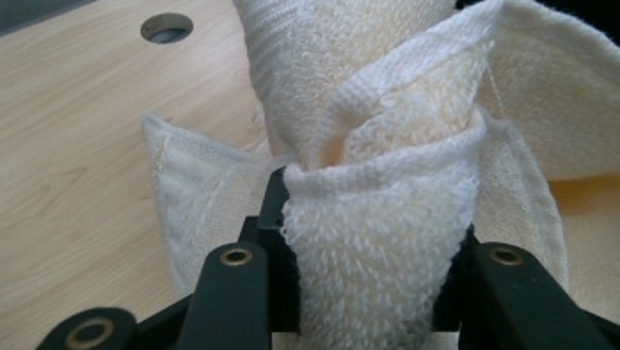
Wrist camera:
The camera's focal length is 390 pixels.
* **depth at the spot at pixel column 146, row 119:** 296 mm
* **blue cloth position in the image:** not in the image
* **depth to the cream terry cloth at pixel column 377, row 254:** 72 mm
* **the spot at pixel column 224, row 123–the spot at pixel column 350, row 96 distance:** 241 mm
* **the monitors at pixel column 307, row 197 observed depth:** not in frame
